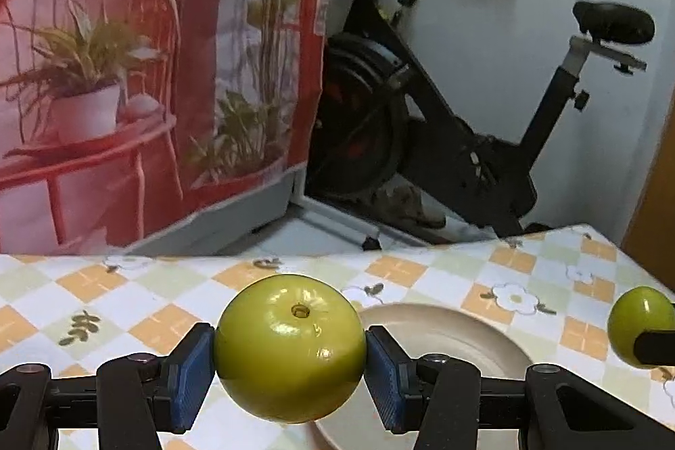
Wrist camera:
the yellow-green fruit @ column 287, row 337 width (real) ... 0.044 m
the yellow-green fruit @ column 287, row 337 compared to the exercise bike, nearer ... the yellow-green fruit
